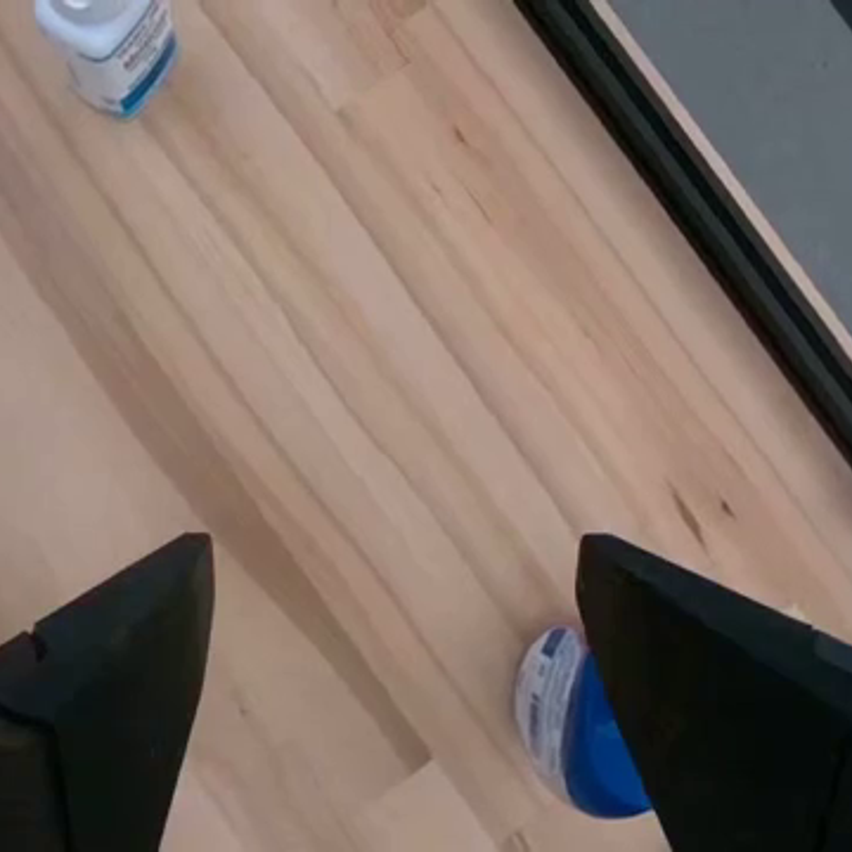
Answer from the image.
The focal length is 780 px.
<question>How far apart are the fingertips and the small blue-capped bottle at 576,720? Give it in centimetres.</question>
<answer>The fingertips are 21.3 centimeters from the small blue-capped bottle at 576,720.</answer>
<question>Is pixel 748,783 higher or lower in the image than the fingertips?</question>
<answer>Pixel 748,783 is lower in the image.</answer>
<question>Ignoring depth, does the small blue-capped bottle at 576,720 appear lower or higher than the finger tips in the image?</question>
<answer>The small blue-capped bottle at 576,720 is lower in the image.</answer>
